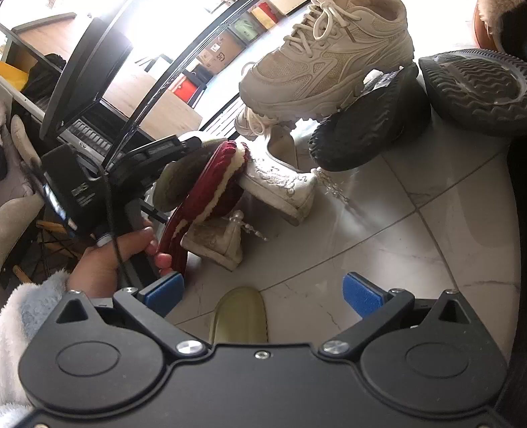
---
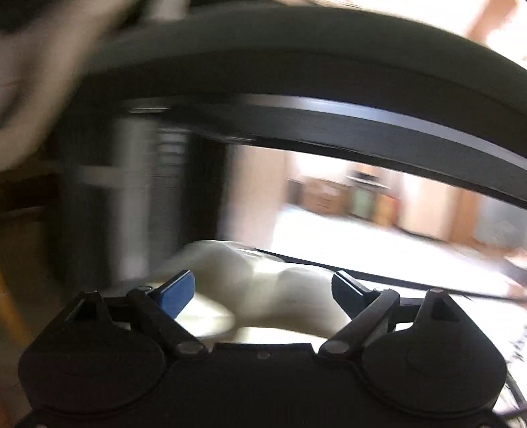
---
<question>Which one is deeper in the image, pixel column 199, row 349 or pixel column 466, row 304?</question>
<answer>Pixel column 466, row 304</answer>
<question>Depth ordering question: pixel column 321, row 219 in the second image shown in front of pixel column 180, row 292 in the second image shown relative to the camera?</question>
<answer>No</answer>
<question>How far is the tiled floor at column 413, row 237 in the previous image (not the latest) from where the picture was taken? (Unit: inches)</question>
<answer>7.8 inches</answer>
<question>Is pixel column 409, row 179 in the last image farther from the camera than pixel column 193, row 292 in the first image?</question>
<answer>Yes</answer>
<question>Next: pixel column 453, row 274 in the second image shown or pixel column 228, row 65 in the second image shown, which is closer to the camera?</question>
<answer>Pixel column 228, row 65 in the second image shown</answer>
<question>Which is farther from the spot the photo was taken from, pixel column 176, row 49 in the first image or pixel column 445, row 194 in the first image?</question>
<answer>Pixel column 176, row 49 in the first image</answer>
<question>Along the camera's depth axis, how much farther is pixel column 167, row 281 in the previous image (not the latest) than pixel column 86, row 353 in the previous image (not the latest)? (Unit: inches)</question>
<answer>2.7 inches</answer>
